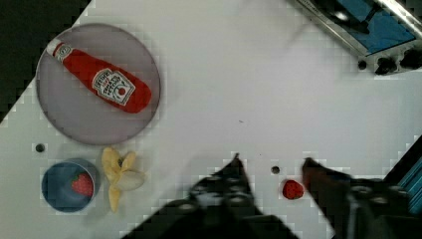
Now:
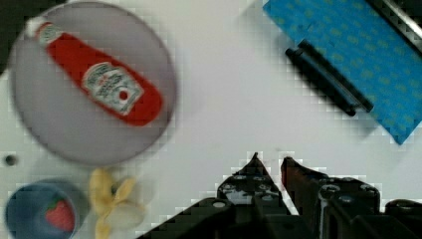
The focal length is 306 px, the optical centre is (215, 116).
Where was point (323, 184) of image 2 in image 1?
on the gripper
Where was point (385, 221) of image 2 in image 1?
on the gripper
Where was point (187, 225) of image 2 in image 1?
on the gripper
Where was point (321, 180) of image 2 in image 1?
on the gripper
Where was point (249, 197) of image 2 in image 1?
on the gripper
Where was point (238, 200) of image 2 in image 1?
on the gripper
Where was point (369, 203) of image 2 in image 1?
on the gripper
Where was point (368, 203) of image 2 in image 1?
on the gripper
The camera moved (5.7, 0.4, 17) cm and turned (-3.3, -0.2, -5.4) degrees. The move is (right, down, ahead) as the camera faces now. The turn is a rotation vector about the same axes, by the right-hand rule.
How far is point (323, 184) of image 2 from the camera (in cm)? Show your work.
In image 1: it moves with the camera, so can't triangulate
Depth: about 13.6 cm
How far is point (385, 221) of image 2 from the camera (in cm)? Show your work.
In image 1: it moves with the camera, so can't triangulate
Depth: about 8.9 cm
